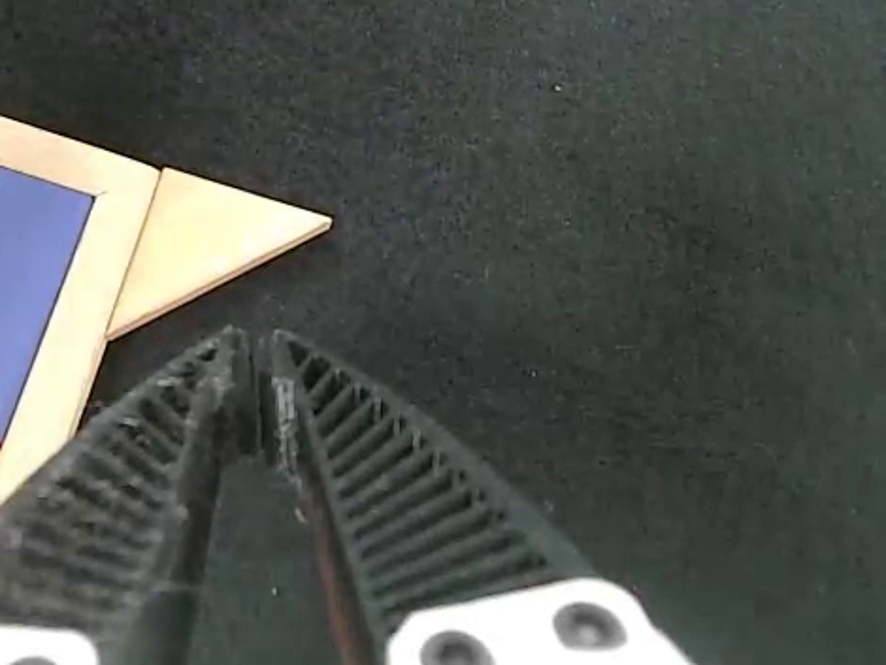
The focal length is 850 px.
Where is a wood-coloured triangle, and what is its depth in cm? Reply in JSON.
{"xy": [200, 242], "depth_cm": 16.7}
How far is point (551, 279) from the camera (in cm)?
18.6
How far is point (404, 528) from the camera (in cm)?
9.3
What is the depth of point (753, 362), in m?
0.190
